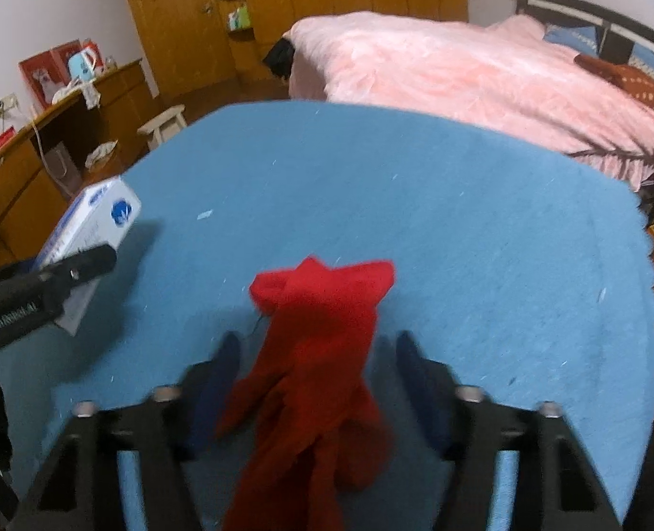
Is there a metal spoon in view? no
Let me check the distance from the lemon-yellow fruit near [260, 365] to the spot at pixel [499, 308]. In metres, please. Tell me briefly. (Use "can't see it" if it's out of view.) can't see it
